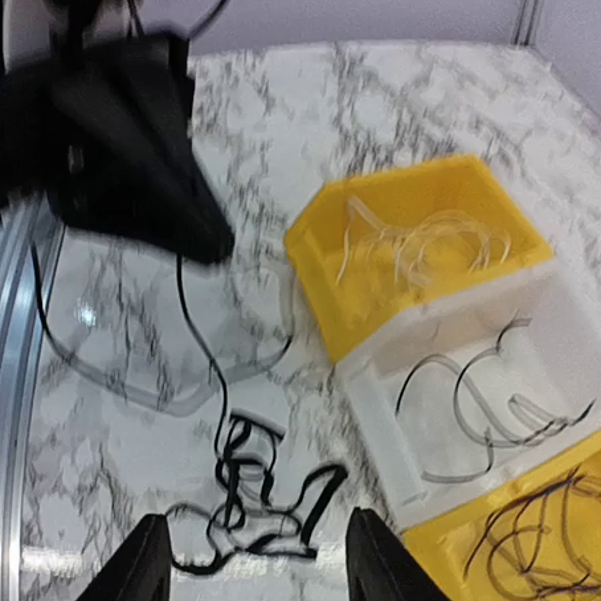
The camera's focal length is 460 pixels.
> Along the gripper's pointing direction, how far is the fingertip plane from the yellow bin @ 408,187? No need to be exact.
approximately 12 in
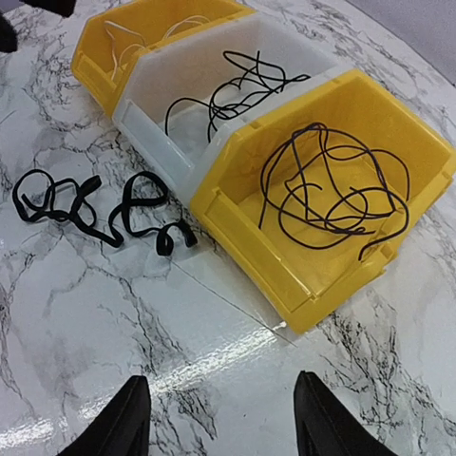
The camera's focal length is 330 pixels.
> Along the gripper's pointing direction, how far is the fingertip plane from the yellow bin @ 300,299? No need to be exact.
approximately 4 in
